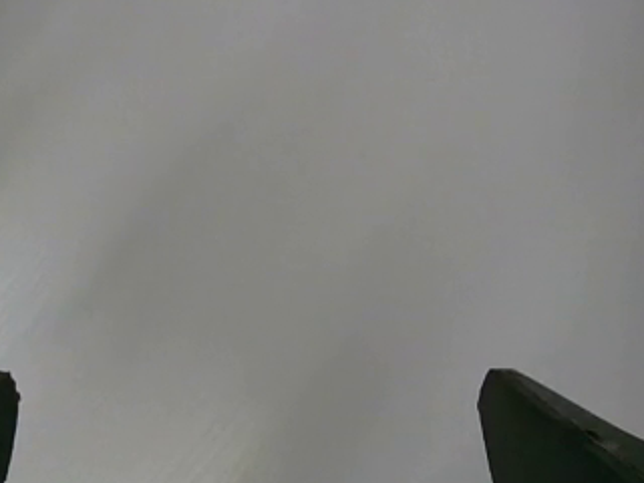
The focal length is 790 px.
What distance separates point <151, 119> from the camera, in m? 0.383 m, roughly.
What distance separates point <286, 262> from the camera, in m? 0.359 m, roughly.
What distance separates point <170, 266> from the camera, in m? 0.358 m, roughly.
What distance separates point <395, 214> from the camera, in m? 0.367 m, roughly.
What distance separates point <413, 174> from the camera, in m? 0.374 m, roughly.
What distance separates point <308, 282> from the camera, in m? 0.356 m, roughly.
